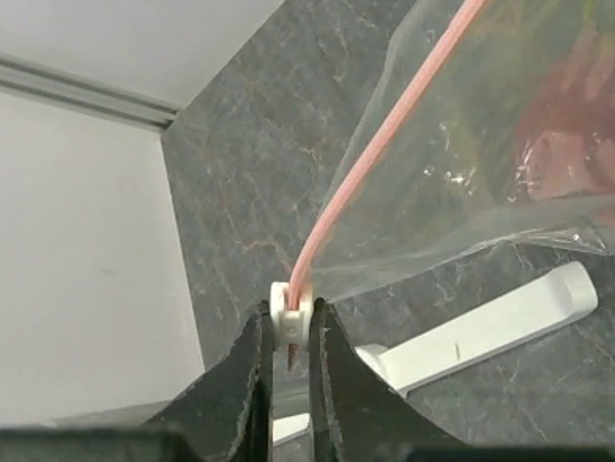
Report the depth value at the surface at (552,281). A rough figure will do.
366 mm.

Report the depth value at the surface at (155,185). A rough figure will do.
733 mm.

Report the depth value at the surface at (186,109). A rough figure will do.
720 mm.

Report the depth value at the surface at (100,152). A rough figure will do.
704 mm.

Report the depth value at the surface at (536,423). A rough figure will do.
383 mm.

